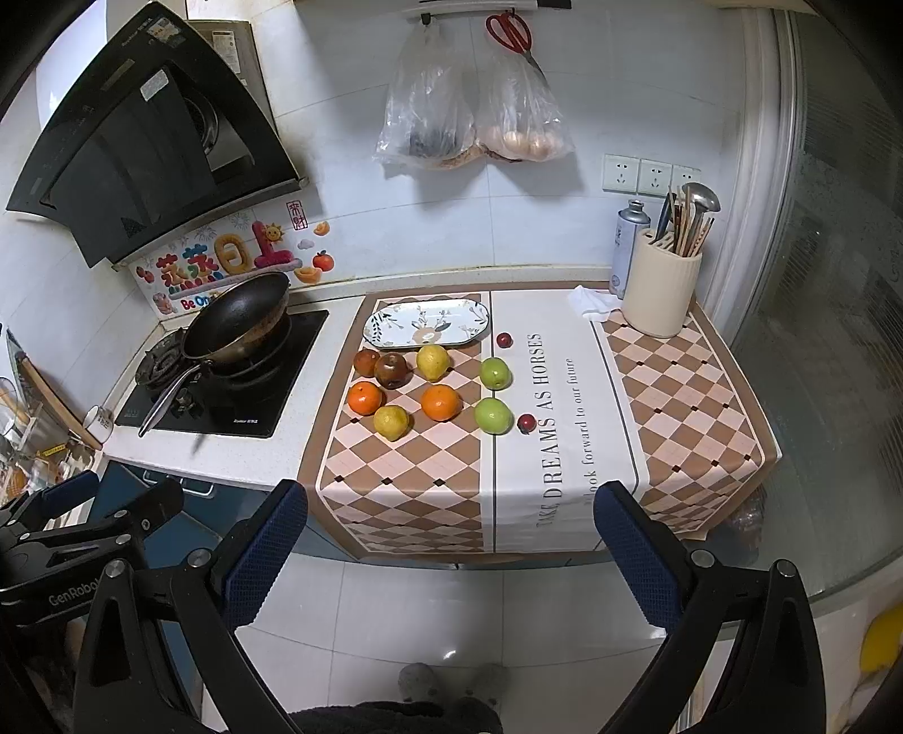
Operator: If the image centre were the origin and the x-axis pointed left, would the cream utensil holder at (x=663, y=279)'s x value be positive or negative?
A: positive B: negative
Robot: B
Operator: A hand reaching in from which edge of the photo is less likely to knock the cream utensil holder at (x=663, y=279), right or left?
A: right B: left
Robot: B
